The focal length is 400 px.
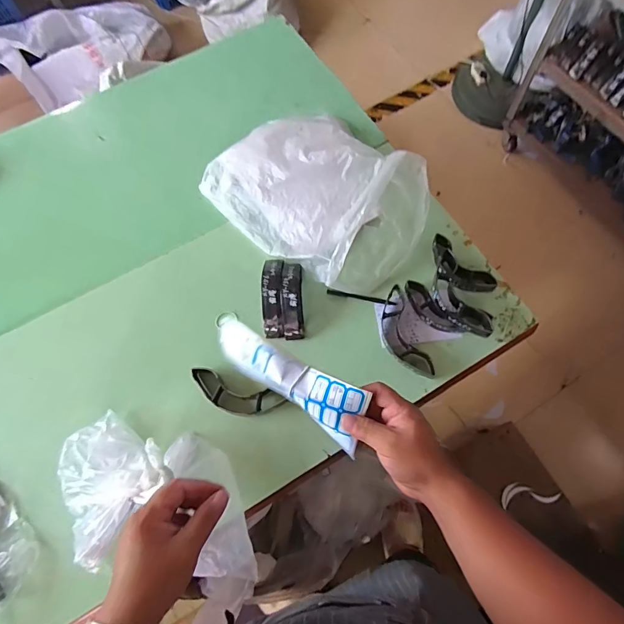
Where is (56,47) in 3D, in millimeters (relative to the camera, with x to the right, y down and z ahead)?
(-1173, -1221, 1943)

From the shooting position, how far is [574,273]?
5.275 feet

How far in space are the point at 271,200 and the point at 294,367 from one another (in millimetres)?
465

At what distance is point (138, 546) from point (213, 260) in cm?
58.8

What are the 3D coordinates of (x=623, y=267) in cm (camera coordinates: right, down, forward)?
(120.7, -16.9, 148.0)

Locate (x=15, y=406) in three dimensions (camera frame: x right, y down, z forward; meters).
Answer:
(-0.532, 0.172, 0.757)

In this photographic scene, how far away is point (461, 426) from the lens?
142.8 centimetres

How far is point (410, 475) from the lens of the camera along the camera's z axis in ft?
1.237

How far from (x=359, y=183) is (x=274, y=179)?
0.170 m

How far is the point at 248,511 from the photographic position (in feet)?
2.172

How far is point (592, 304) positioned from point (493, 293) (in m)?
1.096

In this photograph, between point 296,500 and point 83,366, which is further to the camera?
point 296,500

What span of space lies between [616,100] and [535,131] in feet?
1.165

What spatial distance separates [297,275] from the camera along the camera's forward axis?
0.790 m

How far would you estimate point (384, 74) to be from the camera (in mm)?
1928

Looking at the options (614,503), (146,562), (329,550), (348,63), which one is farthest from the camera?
(348,63)

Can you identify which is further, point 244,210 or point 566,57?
point 566,57

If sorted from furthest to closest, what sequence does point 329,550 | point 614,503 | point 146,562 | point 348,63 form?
point 348,63, point 614,503, point 329,550, point 146,562

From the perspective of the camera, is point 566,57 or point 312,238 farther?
point 566,57

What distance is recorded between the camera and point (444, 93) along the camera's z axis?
1.867 metres

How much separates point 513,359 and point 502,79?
1255 mm

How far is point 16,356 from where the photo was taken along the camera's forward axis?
78.7cm

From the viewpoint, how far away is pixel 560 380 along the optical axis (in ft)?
4.720
